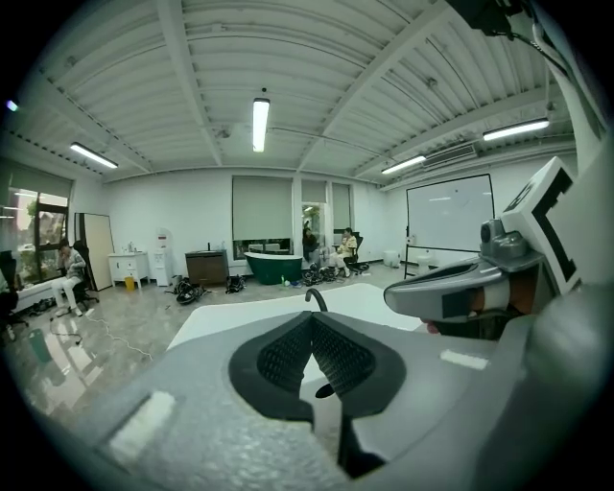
The point at (223, 262) closer than the point at (246, 267)? (Y/N) -> Y
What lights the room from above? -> Long white ceiling lights
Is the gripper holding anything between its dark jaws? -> No, nothing can be seen held between the jaws.
what is the distance from camera to the point at (255, 160) minus the distance to the point at (284, 138) -> 2.0 ft
Which would the camera see as farther away: the point at (344, 282) or the spout at (320, 301)? -> the point at (344, 282)
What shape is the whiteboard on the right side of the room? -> Rectangular
